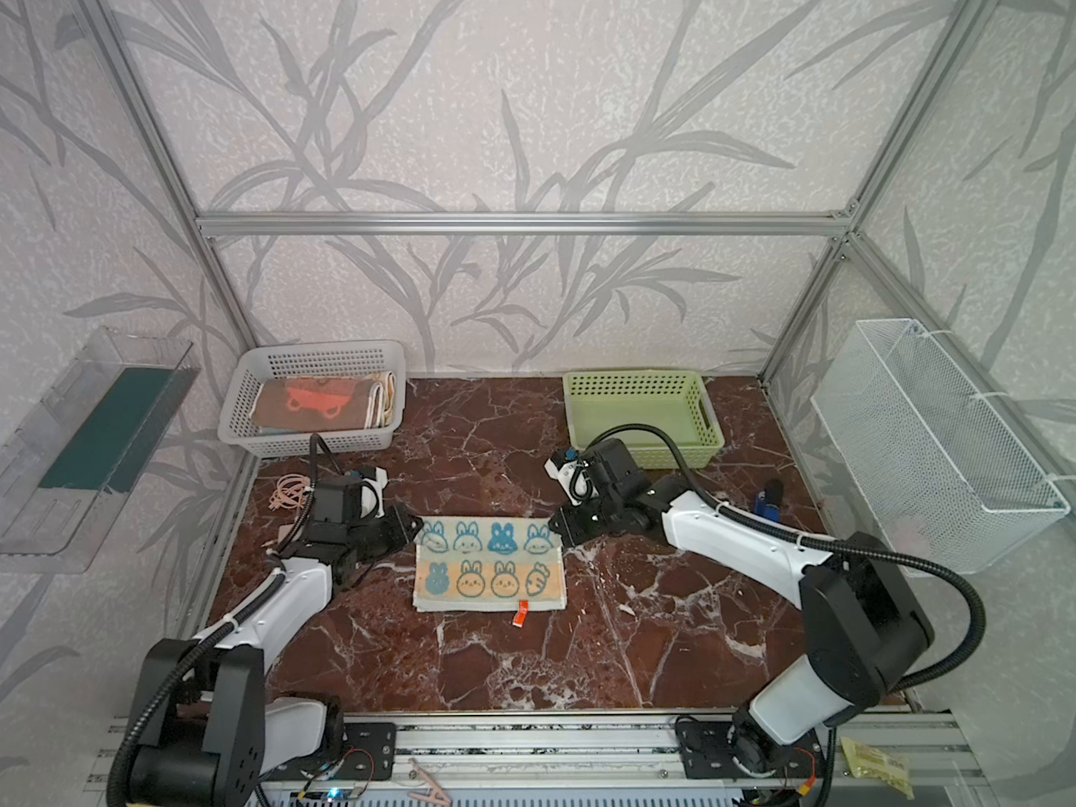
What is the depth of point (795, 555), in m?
0.499
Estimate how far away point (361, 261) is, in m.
1.056
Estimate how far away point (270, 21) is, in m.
0.751
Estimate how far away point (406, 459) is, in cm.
110.4
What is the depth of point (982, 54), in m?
0.736
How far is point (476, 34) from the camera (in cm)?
76.8
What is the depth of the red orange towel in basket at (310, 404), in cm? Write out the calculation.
Opposite edges: (253, 404), (368, 404)
Actual size ≈ 24.6 cm
Size in the image = 368 − 253 = 115 px
Focal length ≈ 530 px
Depth = focal length × actual size ÷ size in the image = 530 × 24.6 ÷ 115 = 113.4 cm
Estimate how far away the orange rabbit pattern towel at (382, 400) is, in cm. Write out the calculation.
Opposite edges: (379, 427), (384, 372)
Actual size ≈ 12.3 cm
Size in the image = √((384 − 379)² + (427 − 372)²) = 55 px
Depth = focal length × actual size ÷ size in the image = 530 × 12.3 ÷ 55 = 118.5 cm
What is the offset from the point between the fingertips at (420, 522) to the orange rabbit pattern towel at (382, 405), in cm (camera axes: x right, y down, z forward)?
-10.9, -20.8, 20.2
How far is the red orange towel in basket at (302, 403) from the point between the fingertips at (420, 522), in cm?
40.6
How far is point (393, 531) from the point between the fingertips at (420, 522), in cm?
10.4
